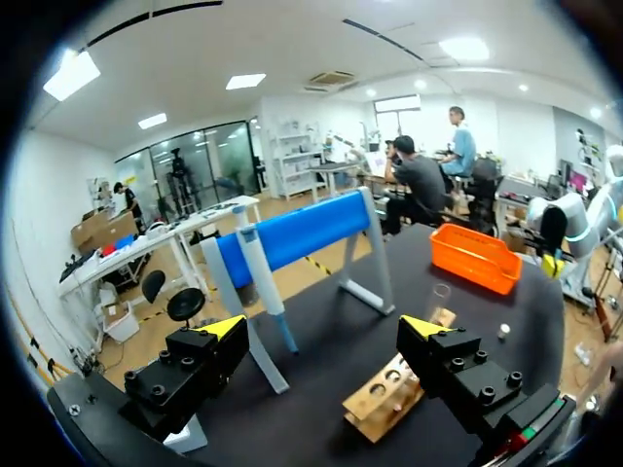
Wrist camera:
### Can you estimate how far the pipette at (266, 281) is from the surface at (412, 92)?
5.92 metres

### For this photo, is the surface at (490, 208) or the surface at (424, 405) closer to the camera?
the surface at (424, 405)

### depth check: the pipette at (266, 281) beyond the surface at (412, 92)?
no

